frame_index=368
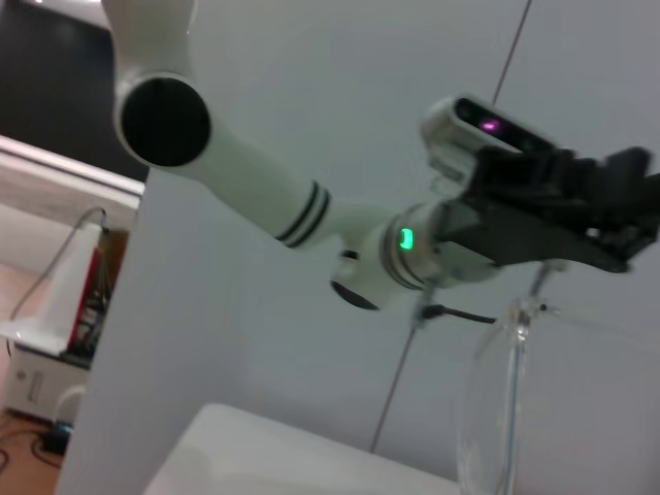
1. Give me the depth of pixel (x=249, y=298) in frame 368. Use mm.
790
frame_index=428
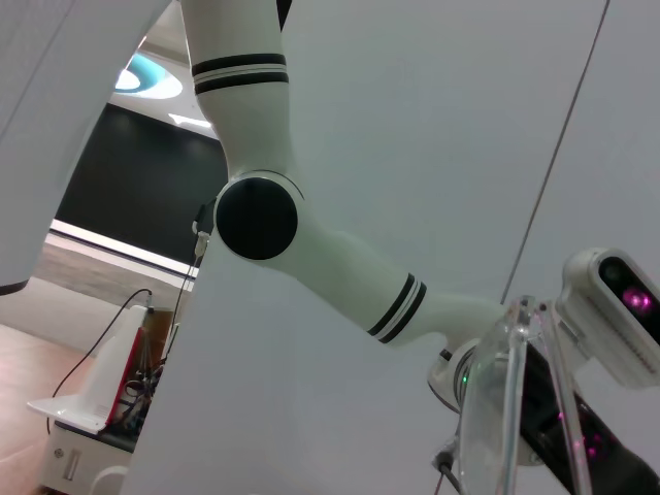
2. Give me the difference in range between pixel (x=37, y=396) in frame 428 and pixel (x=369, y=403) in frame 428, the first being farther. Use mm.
1801
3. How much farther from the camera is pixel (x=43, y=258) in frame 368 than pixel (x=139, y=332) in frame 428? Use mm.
1456
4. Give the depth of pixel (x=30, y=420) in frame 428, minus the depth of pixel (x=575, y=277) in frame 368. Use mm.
1585
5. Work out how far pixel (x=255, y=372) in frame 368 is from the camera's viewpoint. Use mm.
795
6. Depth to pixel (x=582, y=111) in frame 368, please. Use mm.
747
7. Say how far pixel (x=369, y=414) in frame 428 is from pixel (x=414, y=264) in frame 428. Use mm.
194
